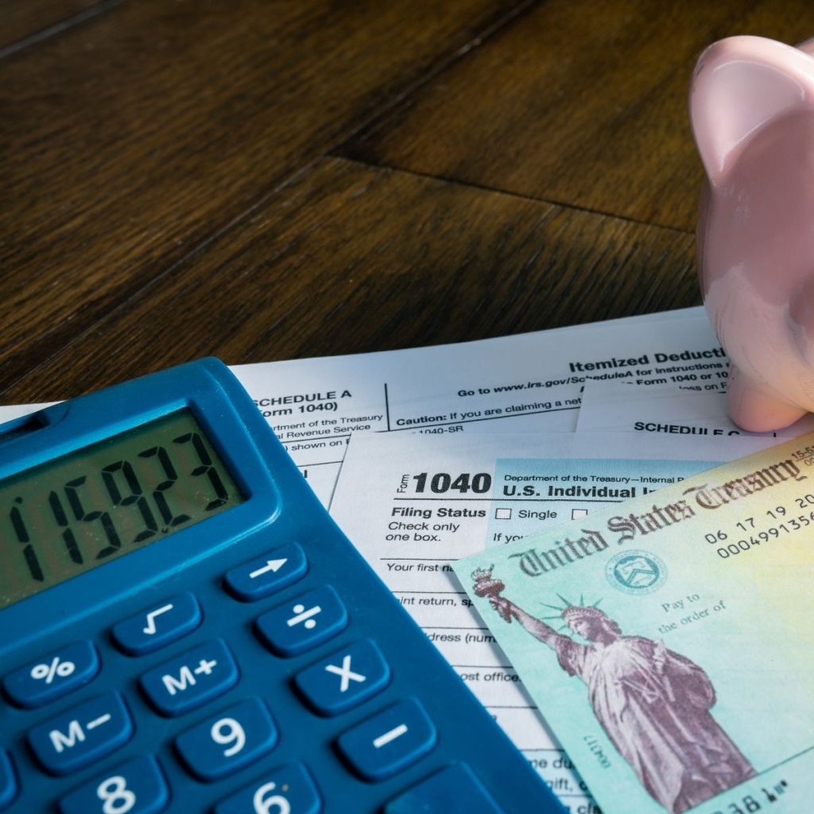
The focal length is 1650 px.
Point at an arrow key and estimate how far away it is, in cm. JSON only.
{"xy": [267, 573], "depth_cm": 33.2}
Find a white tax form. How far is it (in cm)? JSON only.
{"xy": [460, 385], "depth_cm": 40.9}
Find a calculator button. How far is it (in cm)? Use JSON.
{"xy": [81, 734], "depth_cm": 30.6}
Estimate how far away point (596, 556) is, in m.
0.360
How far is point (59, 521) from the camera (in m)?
0.337
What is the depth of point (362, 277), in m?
0.446
